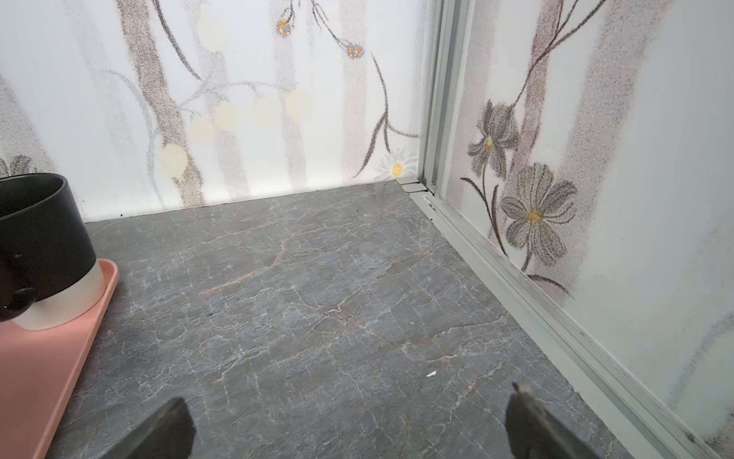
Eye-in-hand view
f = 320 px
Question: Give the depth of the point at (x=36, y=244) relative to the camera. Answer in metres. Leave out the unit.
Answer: 0.222

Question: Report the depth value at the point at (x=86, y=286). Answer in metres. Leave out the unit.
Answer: 0.264

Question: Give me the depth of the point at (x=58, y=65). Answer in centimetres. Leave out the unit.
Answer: 35.7

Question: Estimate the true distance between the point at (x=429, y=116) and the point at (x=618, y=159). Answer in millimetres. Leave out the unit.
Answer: 283

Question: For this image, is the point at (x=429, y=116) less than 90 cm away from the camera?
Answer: yes

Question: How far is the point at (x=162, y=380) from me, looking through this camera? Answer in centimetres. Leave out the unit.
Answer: 22.3

